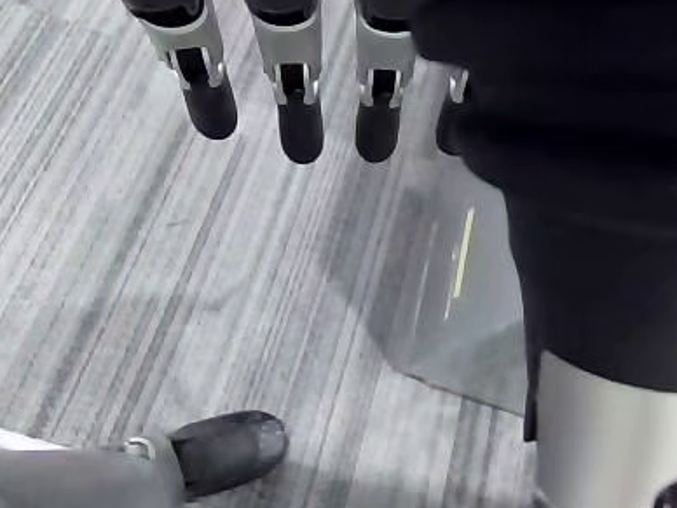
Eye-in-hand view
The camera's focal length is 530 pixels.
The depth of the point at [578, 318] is 6.9 cm.
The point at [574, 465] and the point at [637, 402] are 2.5 cm apart.
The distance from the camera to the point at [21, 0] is 64.8 cm.
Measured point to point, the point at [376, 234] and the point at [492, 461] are 27.3 cm apart.
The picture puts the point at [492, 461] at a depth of 54.8 cm.
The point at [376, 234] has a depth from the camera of 60.2 cm.
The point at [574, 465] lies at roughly 8.6 cm from the camera.
